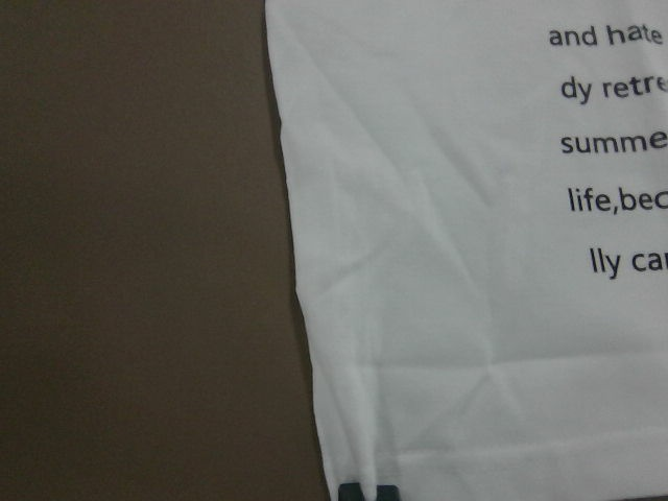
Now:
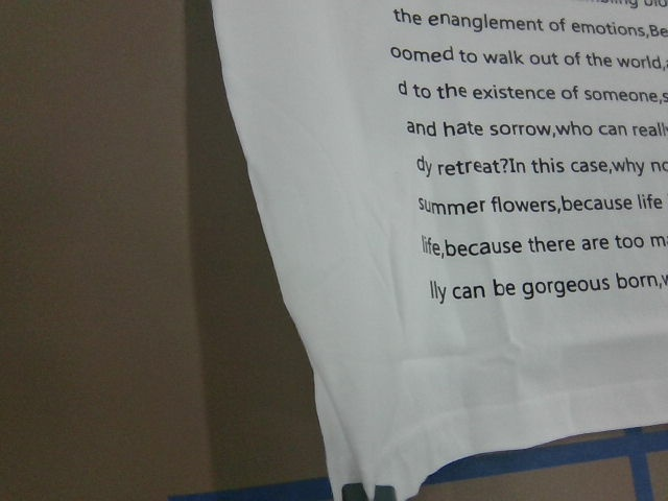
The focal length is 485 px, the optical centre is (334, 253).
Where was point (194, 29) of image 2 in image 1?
out of view
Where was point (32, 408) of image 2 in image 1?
[50, 423]
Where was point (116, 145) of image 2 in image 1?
[163, 59]
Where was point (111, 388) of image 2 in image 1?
[159, 396]
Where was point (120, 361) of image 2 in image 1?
[172, 357]
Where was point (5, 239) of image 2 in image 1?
[14, 186]
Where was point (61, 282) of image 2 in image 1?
[89, 245]
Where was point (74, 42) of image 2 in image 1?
out of view
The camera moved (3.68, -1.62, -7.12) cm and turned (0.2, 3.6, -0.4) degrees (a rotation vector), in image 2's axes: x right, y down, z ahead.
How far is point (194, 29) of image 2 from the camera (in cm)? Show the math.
Same point in image 1: out of view, so can't triangulate
Depth ≈ 26.3 cm
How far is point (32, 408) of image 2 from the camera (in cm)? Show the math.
Same point in image 1: (50, 423)
Lens distortion: small
Corrected for the turn = (50, 423) rotated by (-0.2, -3.6, 0.4) degrees = (6, 430)
Disparity in x = 6 - 32 = -26 px
Pixels from centre = 6 - 334 = -328 px
Depth = (focal length × move right - pixels from centre × move ahead) / disparity = (485 × 3.68 - (-328) × (-7.12)) / (-26) = (1784.8 - 2335.36) / (-26) = -550.56 / (-26) = 21.2 cm
